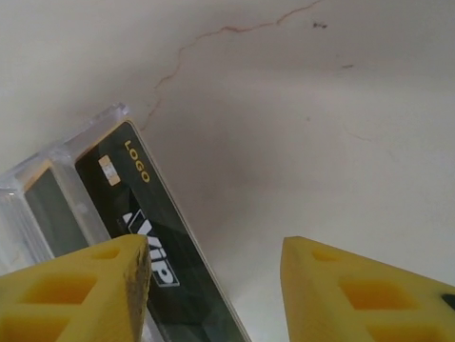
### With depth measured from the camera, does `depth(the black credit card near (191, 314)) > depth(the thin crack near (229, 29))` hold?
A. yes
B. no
B.

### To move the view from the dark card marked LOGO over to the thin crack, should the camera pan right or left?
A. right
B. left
A.

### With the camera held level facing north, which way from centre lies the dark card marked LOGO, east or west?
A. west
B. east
A.

